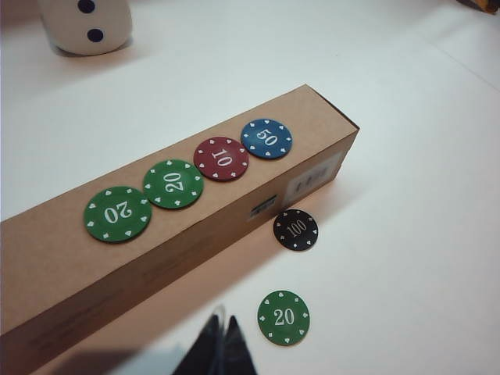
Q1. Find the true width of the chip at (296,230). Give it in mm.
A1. 38 mm

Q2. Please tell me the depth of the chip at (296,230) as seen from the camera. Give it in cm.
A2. 30.3 cm

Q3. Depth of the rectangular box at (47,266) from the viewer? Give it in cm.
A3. 19.6 cm

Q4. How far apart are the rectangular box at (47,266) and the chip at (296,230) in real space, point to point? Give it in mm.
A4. 184 mm

